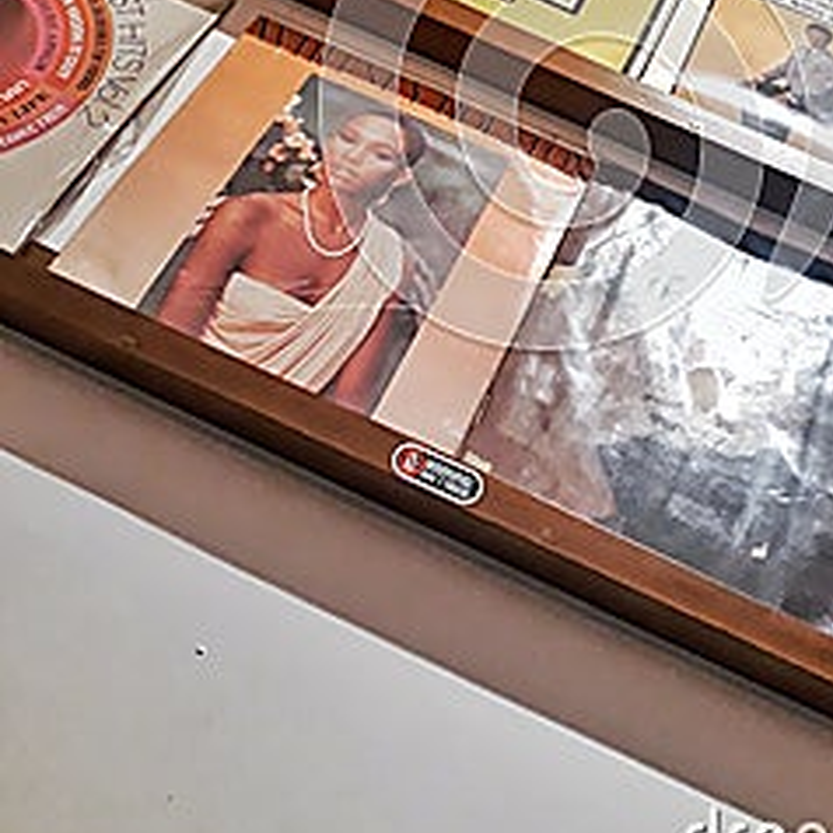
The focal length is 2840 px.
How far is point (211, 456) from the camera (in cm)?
208.7
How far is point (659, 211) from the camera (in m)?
2.311
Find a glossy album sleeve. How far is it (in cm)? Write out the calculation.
Location: (334, 236)
Opposite edges: (117, 187), (530, 285)
Apparent size = √((530 - 117)² + (285 - 187)²) = 424 px
Physical size ≈ 33.0 cm
Distance = focal length × physical size / apparent size = 2840 × 33.0 / 424 = 221.0 cm
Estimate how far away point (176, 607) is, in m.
2.010
